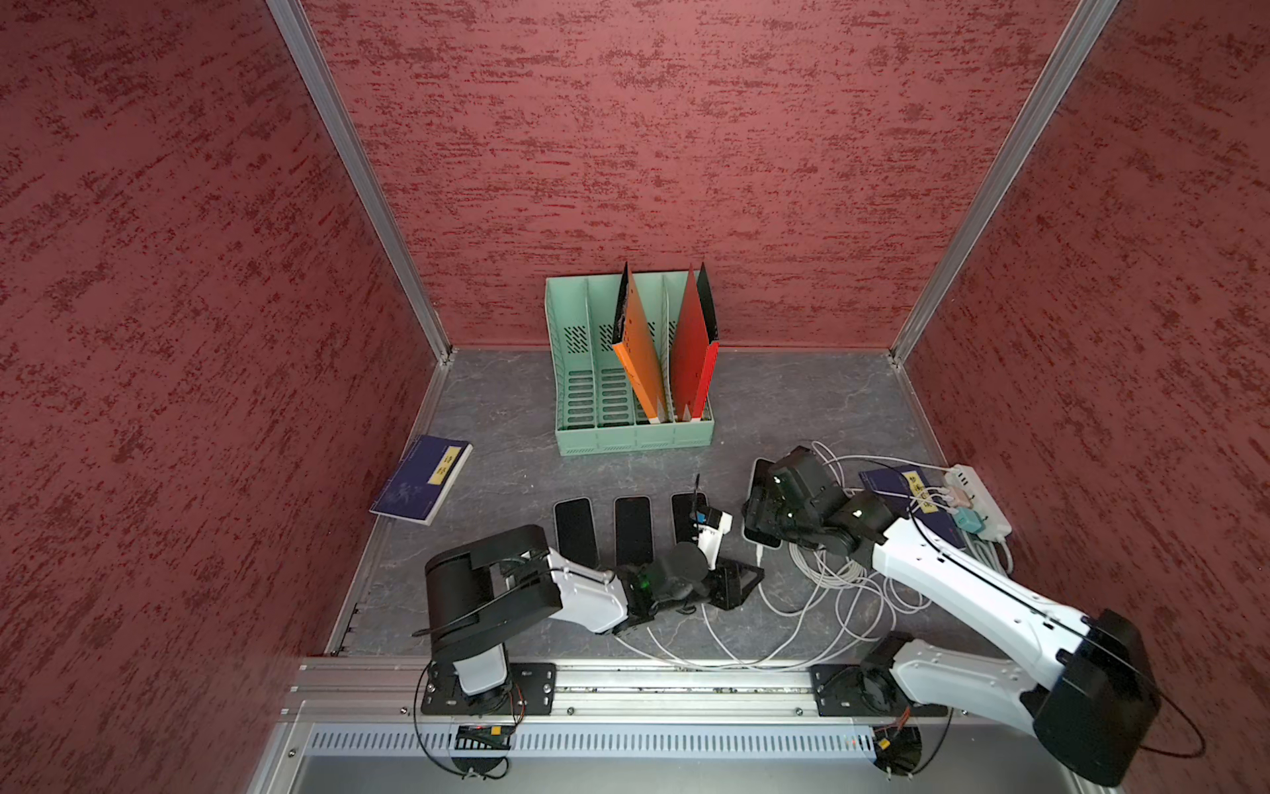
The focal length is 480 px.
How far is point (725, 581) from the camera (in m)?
0.71
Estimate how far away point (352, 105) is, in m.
0.82
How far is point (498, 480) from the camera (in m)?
1.00
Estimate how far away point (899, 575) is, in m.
0.54
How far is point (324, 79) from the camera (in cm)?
77.4
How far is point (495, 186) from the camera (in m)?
0.94
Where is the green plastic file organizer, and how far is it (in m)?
(599, 409), 1.112 m
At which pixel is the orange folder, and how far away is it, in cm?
(635, 349), 85.8 cm
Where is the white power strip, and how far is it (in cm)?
(997, 527), 90.3 cm
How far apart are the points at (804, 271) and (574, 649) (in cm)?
89.8
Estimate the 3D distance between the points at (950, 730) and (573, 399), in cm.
89.8
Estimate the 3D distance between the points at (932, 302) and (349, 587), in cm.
138.5
